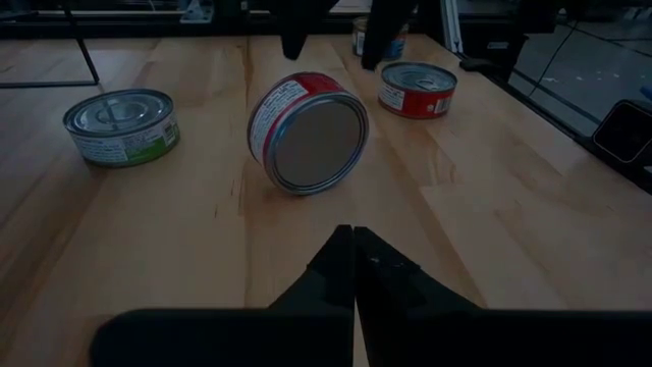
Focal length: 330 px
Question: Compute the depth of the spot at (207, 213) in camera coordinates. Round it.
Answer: 24 cm

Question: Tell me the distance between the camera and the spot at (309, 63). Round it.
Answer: 47 cm

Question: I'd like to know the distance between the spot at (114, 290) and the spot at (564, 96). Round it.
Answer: 286 cm

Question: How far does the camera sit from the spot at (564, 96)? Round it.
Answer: 230 cm

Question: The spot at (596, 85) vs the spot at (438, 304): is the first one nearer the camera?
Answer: nope

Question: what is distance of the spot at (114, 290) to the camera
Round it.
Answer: 19 cm

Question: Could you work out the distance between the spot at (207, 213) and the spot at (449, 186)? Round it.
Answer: 19 cm

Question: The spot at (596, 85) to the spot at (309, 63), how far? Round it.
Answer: 296 cm

